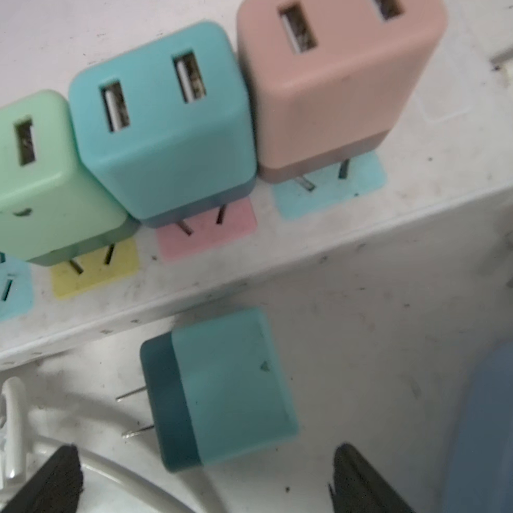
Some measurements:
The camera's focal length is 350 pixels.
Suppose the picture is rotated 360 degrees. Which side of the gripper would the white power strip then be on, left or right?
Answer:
Right
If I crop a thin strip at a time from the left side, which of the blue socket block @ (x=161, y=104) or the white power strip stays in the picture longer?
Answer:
The white power strip
